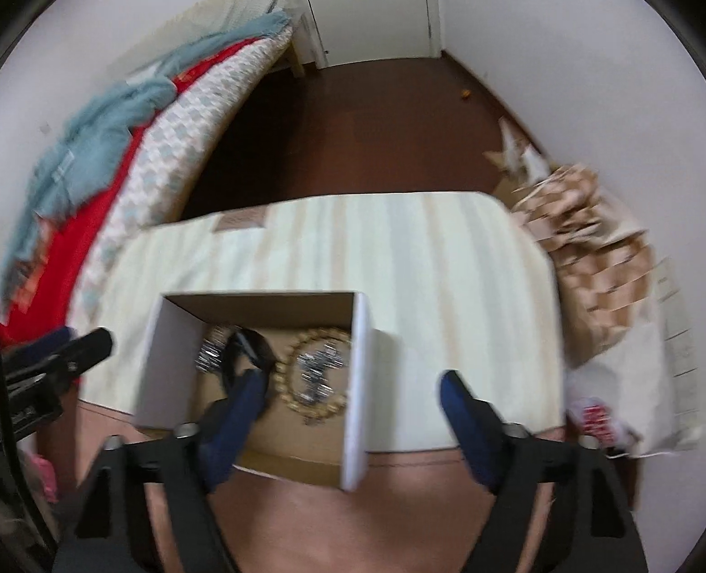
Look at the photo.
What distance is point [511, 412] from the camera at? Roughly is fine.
18 cm
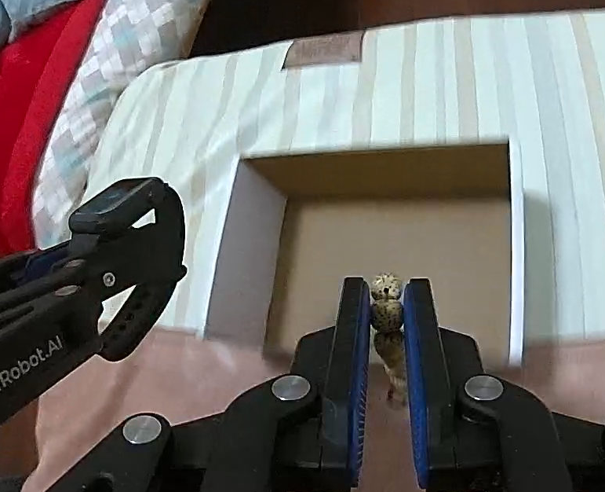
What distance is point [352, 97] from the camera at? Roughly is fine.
37 cm
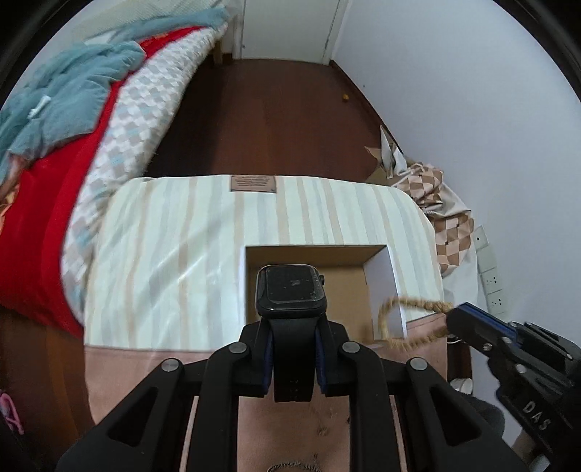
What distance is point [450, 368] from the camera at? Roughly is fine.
70 cm
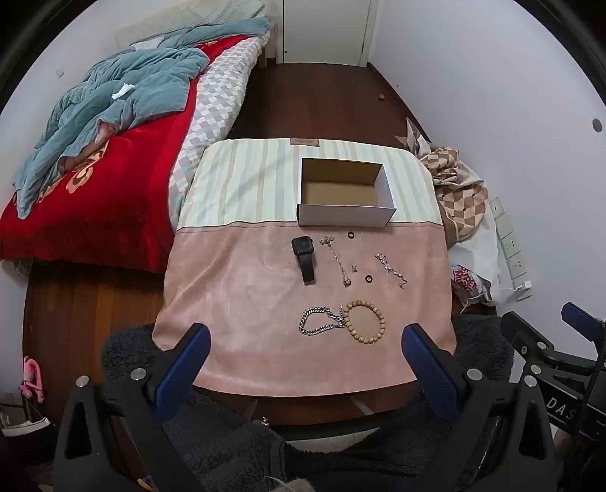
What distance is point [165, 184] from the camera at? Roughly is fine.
43 cm
